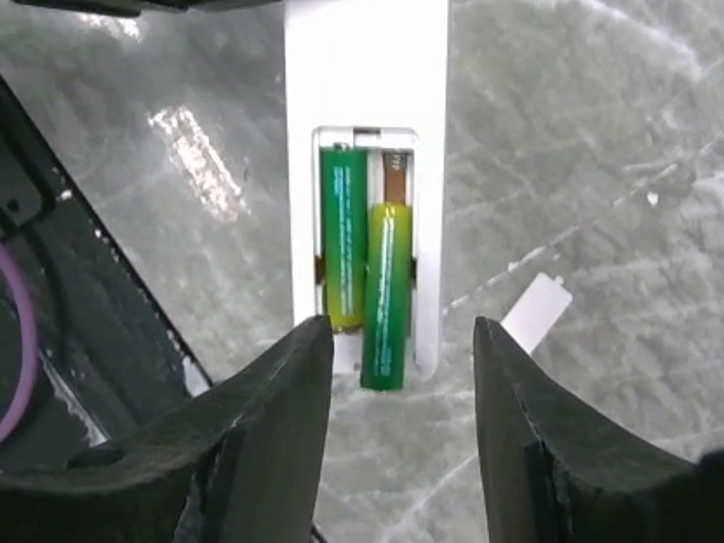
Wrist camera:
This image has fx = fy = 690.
How much does the green battery at (343,164) measure along its longest side in centimeters? Leave out the unit.

4.2

